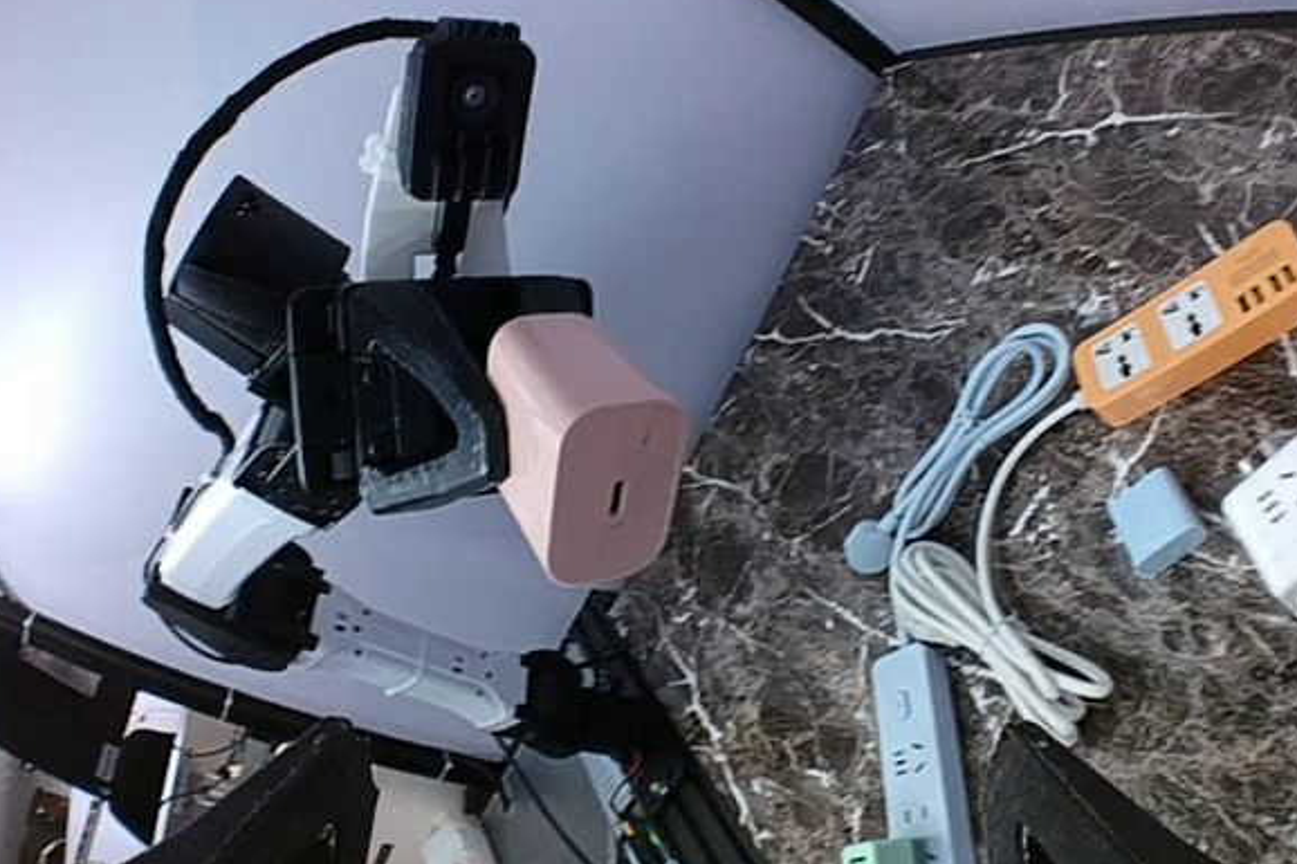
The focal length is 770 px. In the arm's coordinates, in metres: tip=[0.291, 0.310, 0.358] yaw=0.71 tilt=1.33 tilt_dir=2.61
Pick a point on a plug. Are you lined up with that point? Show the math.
Plug: pixel (582, 452)
Going straight down, the gripper lands at: (1278, 789)
Offset right in the image ≈ -0.015 m
Offset up in the image ≈ 0.059 m
Image right, in the arm's axes = (cos(yaw), sin(yaw)) = (cos(0.71), sin(0.71)) = (0.758, 0.652)
Image up, in the arm's axes = (-sin(yaw), cos(yaw)) = (-0.652, 0.758)
Move = offset right * image right + offset up * image up = -0.015 * (0.758, 0.652) + 0.059 * (-0.652, 0.758) = (-0.050, 0.035) m
New position = tip + move = (0.291, 0.310) + (-0.050, 0.035) = (0.241, 0.345) m
Length of the move = sqrt((-0.050)^2 + 0.035^2) = 0.061 m
Lined up (within 0.02 m)? 0.061 >= 0.02, so no
